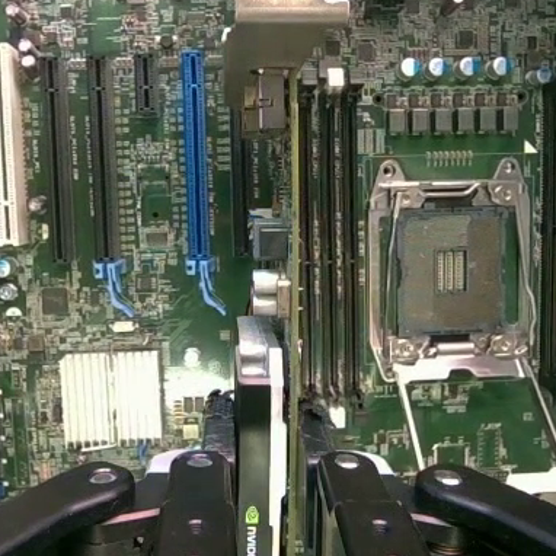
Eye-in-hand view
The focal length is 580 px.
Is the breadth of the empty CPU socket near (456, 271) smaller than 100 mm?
Yes.

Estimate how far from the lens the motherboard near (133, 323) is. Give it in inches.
About 10.4 in.

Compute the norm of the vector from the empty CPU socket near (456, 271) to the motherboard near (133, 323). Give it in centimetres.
About 15.3 cm.

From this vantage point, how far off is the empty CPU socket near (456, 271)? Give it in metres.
About 0.268 m.

